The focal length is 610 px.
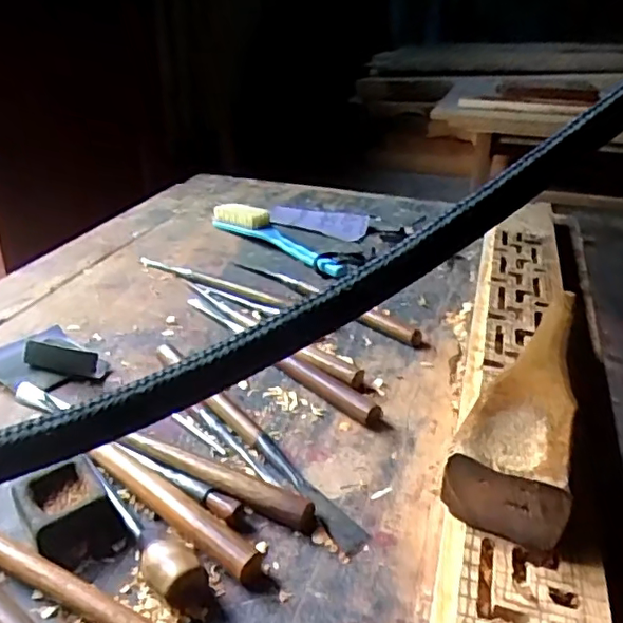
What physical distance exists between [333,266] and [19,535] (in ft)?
1.38

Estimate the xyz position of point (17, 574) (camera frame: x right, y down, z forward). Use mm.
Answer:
(-161, 144, 331)

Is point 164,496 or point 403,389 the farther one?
point 403,389

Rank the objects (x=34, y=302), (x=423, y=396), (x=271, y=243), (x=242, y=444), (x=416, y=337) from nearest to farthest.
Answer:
(x=242, y=444) < (x=423, y=396) < (x=416, y=337) < (x=34, y=302) < (x=271, y=243)

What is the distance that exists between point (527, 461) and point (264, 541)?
0.16m

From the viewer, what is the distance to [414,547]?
0.36 meters

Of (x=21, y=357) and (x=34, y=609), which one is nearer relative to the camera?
(x=34, y=609)

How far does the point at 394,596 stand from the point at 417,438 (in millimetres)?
134

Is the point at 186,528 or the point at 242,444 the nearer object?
the point at 186,528

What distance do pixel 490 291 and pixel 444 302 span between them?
0.06m

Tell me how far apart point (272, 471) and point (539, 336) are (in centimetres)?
22.3

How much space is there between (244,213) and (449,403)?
0.41 metres

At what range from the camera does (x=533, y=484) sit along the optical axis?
0.999 feet

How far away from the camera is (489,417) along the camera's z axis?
0.35 metres

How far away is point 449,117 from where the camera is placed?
2.06 m

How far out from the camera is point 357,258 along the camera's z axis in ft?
2.33

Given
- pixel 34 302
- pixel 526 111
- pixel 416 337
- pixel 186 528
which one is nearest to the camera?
pixel 186 528

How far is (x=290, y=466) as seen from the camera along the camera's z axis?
405 millimetres

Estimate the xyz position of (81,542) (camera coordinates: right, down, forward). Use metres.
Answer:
(-0.134, 0.135, 0.354)

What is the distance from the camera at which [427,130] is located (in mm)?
2817

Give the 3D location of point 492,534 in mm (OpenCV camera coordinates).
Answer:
(98, 121, 328)

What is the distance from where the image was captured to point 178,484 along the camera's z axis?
0.39 meters

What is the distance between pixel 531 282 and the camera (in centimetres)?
62.1
